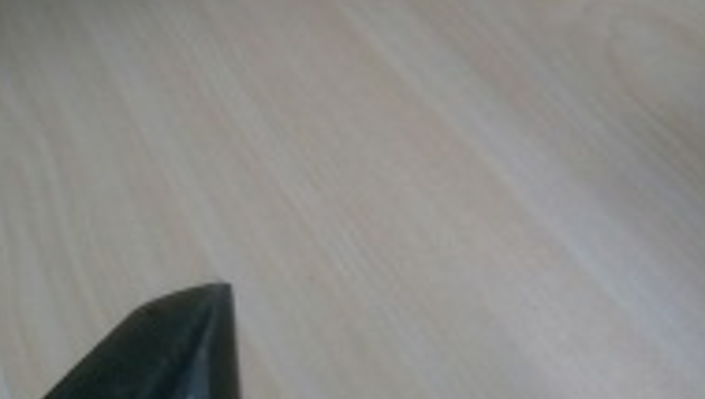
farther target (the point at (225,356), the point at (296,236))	The point at (296,236).
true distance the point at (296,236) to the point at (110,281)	55 mm.
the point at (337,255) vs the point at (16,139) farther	The point at (16,139).
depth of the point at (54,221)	262 mm.
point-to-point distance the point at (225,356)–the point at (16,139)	224 mm.
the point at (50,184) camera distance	274 mm.
